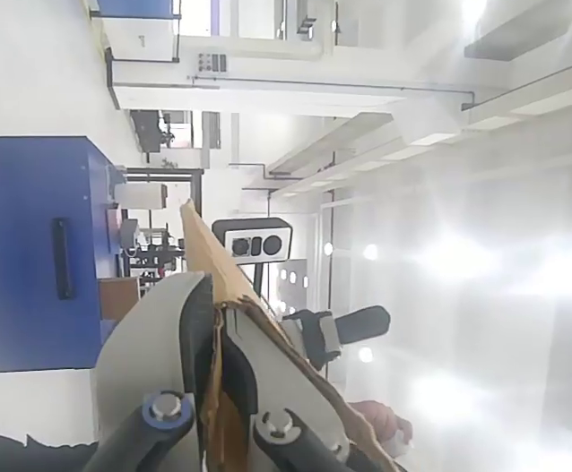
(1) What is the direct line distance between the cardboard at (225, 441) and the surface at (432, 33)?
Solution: roughly 765.7 cm
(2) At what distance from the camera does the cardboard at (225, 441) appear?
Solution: roughly 10.3 cm
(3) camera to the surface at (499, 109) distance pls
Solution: roughly 659.7 cm
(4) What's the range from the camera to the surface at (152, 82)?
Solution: roughly 632.1 cm
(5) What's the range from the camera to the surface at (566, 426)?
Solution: roughly 606.5 cm
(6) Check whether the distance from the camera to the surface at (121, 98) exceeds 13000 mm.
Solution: no
